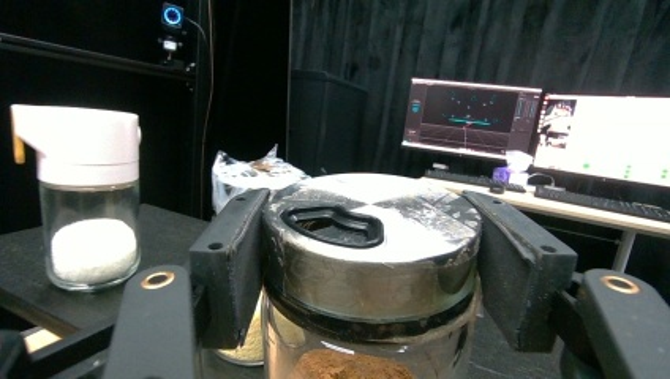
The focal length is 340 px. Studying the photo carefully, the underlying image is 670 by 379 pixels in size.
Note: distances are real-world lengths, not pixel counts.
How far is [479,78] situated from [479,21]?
301 mm

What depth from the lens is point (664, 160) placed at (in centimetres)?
132.5

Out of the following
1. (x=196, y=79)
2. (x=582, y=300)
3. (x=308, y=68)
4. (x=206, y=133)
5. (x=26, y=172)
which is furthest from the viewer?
(x=308, y=68)

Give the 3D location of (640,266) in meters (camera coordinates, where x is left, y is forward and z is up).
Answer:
(-1.389, 1.546, -0.348)

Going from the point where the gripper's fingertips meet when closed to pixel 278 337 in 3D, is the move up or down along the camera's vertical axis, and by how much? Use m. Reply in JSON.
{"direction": "down", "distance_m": 0.028}

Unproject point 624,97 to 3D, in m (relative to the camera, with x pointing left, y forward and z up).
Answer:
(-1.194, 1.400, 0.379)

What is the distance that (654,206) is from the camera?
1371mm

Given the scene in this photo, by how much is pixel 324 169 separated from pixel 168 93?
751 millimetres

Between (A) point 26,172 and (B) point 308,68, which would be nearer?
(A) point 26,172

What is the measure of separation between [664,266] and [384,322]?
2080 millimetres

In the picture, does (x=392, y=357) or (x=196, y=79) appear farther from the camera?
(x=196, y=79)

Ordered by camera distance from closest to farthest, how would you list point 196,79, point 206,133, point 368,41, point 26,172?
point 26,172 < point 196,79 < point 206,133 < point 368,41

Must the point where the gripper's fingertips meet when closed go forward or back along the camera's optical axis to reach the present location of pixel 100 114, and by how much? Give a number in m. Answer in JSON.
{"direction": "forward", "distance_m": 0.109}

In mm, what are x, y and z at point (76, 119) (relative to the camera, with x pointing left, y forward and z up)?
(162, 214, 44)

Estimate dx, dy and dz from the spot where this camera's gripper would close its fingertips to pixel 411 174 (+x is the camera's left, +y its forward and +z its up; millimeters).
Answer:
(-461, 1981, 97)

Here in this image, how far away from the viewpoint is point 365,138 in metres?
2.175

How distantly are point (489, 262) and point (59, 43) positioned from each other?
4.380ft

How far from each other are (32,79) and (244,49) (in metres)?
0.722

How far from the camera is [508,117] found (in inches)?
63.95

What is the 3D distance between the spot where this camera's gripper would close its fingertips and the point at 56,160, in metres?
0.215

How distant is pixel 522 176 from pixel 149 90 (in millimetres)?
1638

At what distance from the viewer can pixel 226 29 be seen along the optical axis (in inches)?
56.31

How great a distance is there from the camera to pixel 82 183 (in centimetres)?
22.5

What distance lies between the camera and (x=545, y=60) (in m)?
1.734

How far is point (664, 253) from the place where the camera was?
1.510 m

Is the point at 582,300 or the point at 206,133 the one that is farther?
the point at 206,133

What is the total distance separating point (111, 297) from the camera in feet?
0.810
